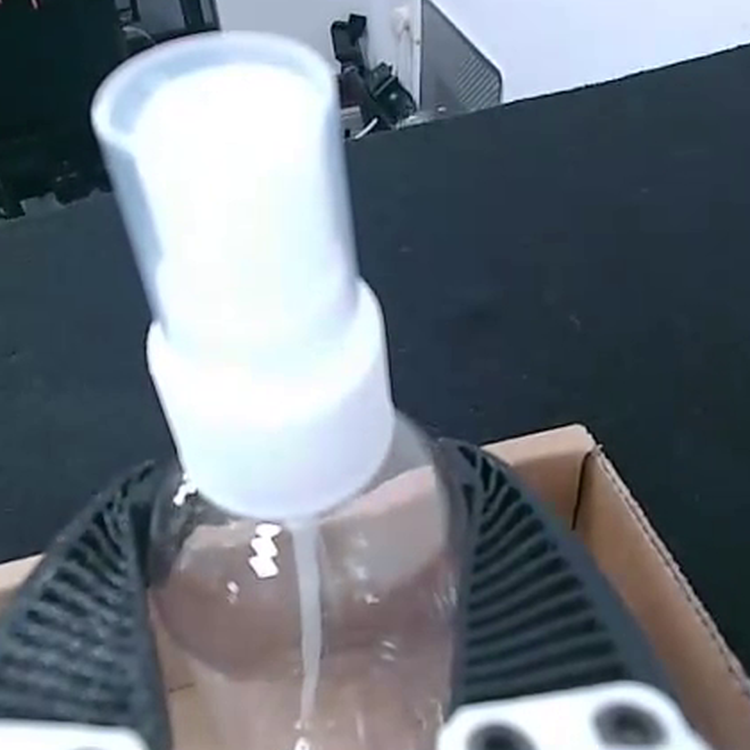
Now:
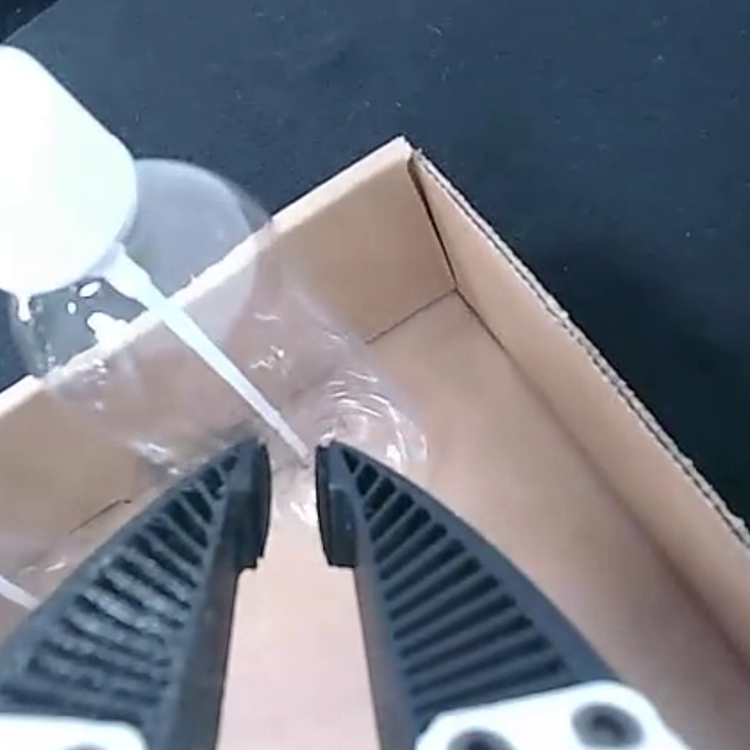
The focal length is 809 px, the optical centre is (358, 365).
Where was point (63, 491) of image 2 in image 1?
hidden
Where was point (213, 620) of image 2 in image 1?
on the gripper
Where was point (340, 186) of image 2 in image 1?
[511, 453]
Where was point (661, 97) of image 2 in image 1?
out of view
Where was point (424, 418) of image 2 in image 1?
hidden
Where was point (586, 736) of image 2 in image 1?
on the gripper
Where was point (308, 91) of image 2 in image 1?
[440, 335]
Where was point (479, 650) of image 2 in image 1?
on the gripper
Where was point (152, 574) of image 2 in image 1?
on the gripper
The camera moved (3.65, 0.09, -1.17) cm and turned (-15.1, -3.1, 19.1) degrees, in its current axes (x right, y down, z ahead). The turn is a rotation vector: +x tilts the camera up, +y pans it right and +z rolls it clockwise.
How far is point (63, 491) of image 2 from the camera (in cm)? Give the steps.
Match in image 1: hidden, so can't triangulate
Estimated depth: about 18.7 cm
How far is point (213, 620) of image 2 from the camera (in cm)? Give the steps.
Match in image 1: it moves with the camera, so can't triangulate
Estimated depth: about 10.0 cm
